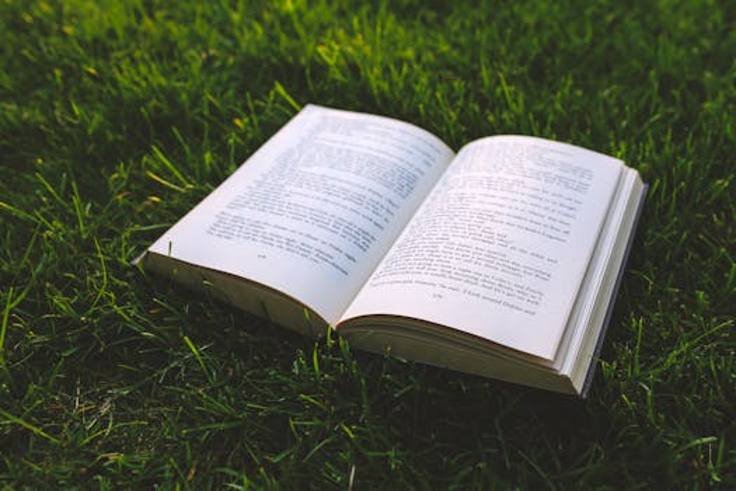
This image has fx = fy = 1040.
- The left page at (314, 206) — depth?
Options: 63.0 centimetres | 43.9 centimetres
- 63.0 centimetres
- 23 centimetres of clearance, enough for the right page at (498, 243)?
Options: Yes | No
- Yes
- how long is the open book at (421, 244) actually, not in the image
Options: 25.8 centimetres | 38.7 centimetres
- 25.8 centimetres
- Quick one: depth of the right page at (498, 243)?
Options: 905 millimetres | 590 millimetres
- 590 millimetres
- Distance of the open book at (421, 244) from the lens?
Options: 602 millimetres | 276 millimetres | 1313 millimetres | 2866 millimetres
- 602 millimetres
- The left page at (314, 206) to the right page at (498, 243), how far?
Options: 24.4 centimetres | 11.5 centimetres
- 11.5 centimetres
